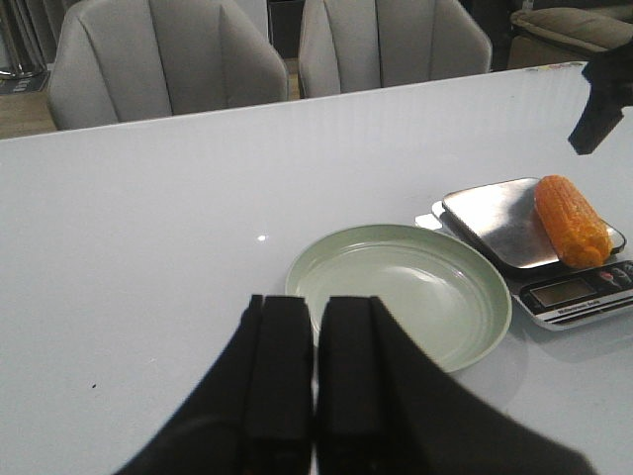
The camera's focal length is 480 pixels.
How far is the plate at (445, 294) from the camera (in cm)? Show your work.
Physical span ≈ 19.7 cm
Edge pixels: (292, 266), (510, 317)
Span in pixels = √((510 − 292)² + (317 − 266)²) = 224 px
Depth = focal length × physical span ÷ span in pixels = 480 × 19.7 ÷ 224 = 42.2 cm
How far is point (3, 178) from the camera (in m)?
0.693
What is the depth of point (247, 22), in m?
1.118
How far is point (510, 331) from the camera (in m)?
0.426
